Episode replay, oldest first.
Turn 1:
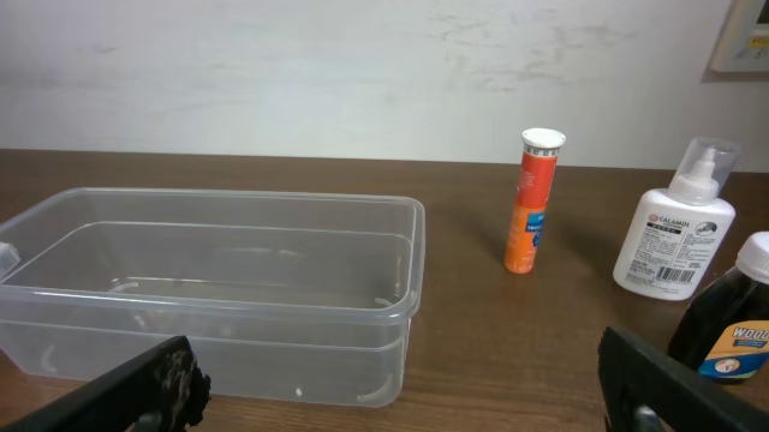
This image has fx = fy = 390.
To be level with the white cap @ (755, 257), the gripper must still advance 12.7 cm.
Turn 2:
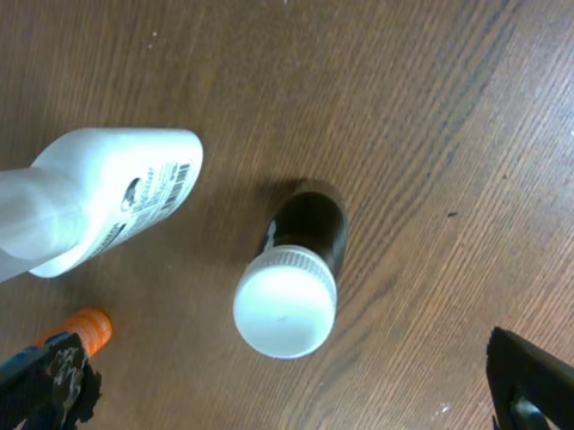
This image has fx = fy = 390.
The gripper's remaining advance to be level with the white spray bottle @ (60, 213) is 3.6 cm.
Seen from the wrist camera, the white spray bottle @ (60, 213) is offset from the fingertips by 6.5 cm left.
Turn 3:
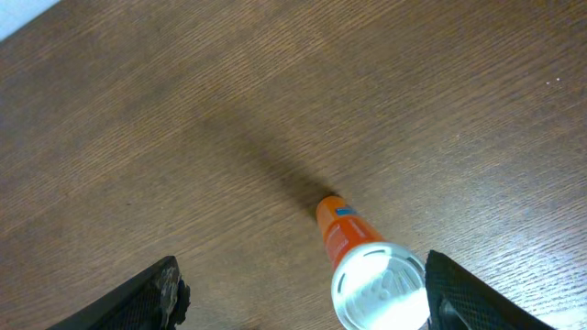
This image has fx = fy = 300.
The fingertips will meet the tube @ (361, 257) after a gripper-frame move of 2.4 cm right, 0.1 cm up and 0.6 cm forward.
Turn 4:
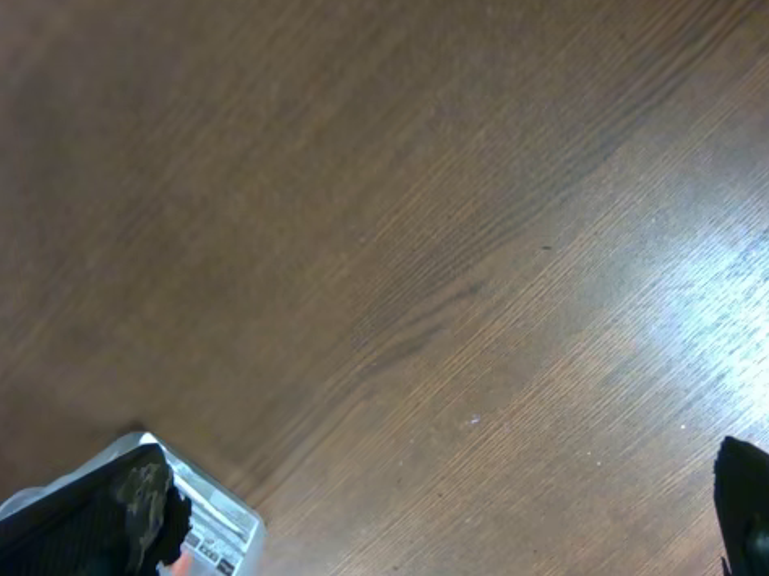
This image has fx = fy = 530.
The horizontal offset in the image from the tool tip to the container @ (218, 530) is 12.1 cm left.
